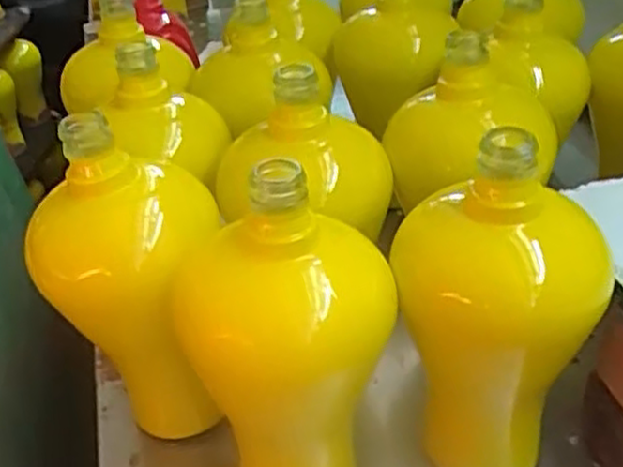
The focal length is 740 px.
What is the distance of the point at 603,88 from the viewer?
56.4 cm

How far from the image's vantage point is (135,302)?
0.371m

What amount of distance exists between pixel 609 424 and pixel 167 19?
57.1 cm

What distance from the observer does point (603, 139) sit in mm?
583

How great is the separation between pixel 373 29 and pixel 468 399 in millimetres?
328

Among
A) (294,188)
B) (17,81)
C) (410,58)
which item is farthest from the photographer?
(17,81)

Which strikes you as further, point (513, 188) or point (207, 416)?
point (207, 416)

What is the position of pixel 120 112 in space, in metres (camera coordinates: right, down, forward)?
(-0.125, -0.079, 0.483)

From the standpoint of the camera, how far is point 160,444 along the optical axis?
0.477 metres

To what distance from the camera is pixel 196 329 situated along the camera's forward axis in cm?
35.7

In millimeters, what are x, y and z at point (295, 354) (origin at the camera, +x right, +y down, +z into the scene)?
(-8, 56, 346)

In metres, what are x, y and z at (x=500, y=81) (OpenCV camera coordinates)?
(0.114, -0.092, 0.448)

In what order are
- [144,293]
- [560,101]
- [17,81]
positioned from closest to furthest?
1. [144,293]
2. [560,101]
3. [17,81]

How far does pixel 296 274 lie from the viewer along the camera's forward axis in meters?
0.339

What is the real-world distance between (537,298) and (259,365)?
135 mm

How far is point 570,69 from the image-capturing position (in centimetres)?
52.0

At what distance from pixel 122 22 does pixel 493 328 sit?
365 millimetres

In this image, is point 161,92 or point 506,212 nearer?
point 506,212

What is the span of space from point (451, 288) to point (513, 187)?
0.057m

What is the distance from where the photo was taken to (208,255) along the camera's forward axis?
1.174 feet

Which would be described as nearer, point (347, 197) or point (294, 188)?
point (294, 188)

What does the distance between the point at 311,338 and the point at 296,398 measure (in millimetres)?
35

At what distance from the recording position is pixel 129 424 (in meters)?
0.497
